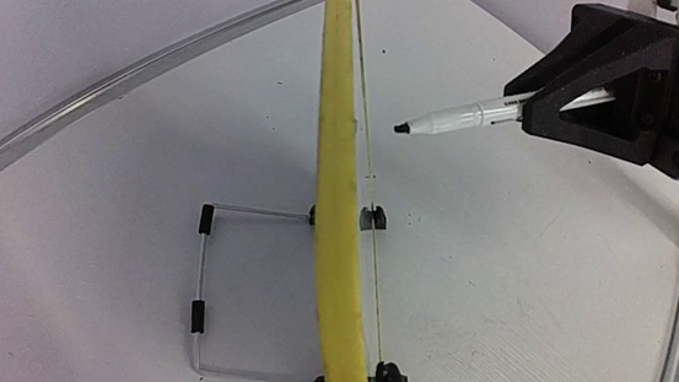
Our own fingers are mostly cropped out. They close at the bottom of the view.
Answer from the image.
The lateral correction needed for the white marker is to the right.
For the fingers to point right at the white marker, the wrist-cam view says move up.
